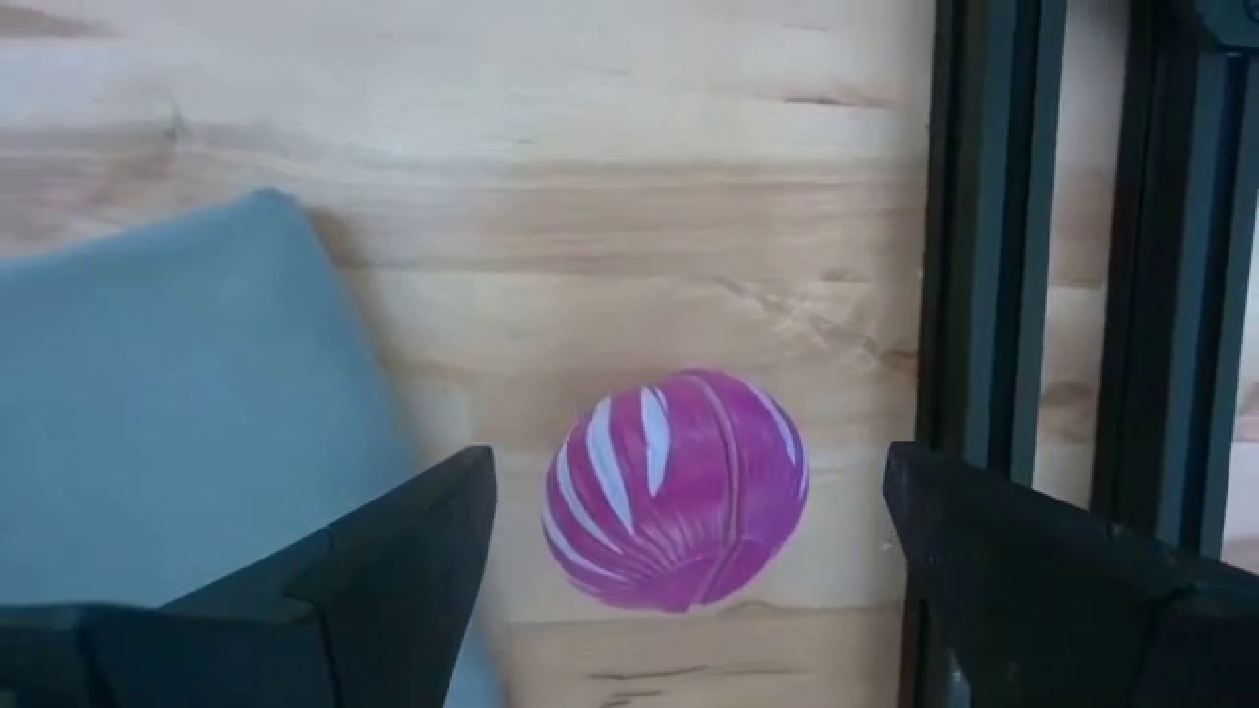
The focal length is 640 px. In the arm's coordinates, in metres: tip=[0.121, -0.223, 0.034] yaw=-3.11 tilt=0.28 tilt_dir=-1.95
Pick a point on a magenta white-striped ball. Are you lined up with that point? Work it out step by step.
Magenta white-striped ball: at (679, 471)
Spot straight below the gripper: (685, 456)
Gap right in the image ≈ -0.001 m
Gap up in the image ≈ -0.003 m
Image right, in the arm's axes = (cos(yaw), sin(yaw)) = (cos(-3.11), sin(-3.11)) = (-1.000, -0.032)
Image up, in the arm's axes = (-sin(yaw), cos(yaw)) = (0.032, -1.000)
Move = gap right × image right + gap up × image up = -0.001 × (-1.000, -0.032) + (-0.003) × (0.032, -1.000) = (0.001, 0.003) m
Goal = tip + move = (0.121, -0.223) + (0.001, 0.003) = (0.122, -0.220) m
Distance to move = √(0.001² + 0.003²) = 0.003 m
Lined up (within 0.02 m)? 0.003 < 0.02, so yes
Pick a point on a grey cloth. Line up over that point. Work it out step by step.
Grey cloth: at (203, 425)
Spot straight below the gripper: (685, 456)
Gap right in the image ≈ -0.092 m
Gap up in the image ≈ 0.003 m
Image right, in the arm's axes = (cos(yaw), sin(yaw)) = (cos(-3.11), sin(-3.11)) = (-1.000, -0.032)
Image up, in the arm's axes = (-sin(yaw), cos(yaw)) = (0.032, -1.000)
Move = gap right × image right + gap up × image up = -0.092 × (-1.000, -0.032) + 0.003 × (0.032, -1.000) = (0.092, 0.000) m
Goal = tip + move = (0.121, -0.223) + (0.092, 0.000) = (0.213, -0.223) m
Distance to move = √(0.092² + 0.000²) = 0.092 m
Already lined up (within 0.02 m)? 0.092 ≥ 0.02, so no
